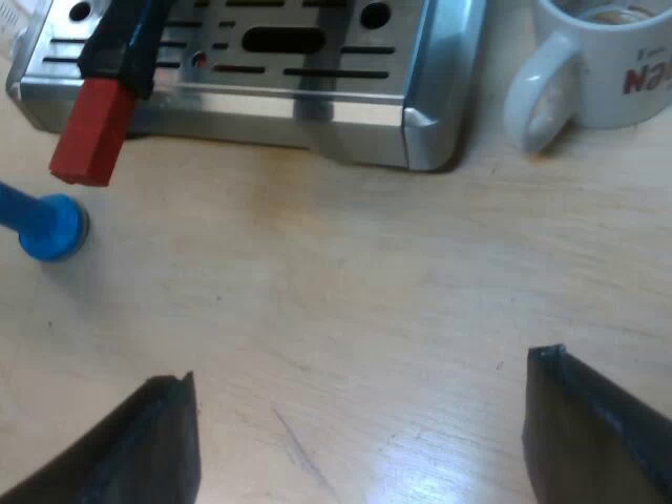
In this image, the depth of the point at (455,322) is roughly 371 mm.
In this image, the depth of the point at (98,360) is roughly 435 mm.
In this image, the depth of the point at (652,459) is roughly 75 mm.
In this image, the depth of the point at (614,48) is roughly 307 mm.
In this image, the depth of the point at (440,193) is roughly 398 mm.
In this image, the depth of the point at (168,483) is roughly 100 mm.
